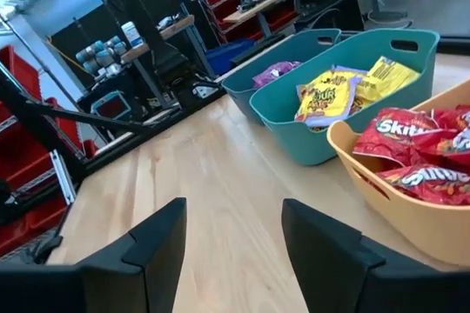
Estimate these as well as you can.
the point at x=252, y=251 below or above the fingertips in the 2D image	Below.
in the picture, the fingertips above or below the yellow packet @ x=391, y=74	Below.
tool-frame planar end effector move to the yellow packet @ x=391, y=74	0.209 meters to the right, 0.032 meters up.
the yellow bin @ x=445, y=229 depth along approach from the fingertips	0.044 meters.
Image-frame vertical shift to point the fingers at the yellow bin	Down.
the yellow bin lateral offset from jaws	0.130 meters to the right.
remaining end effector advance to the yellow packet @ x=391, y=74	0.255 meters.
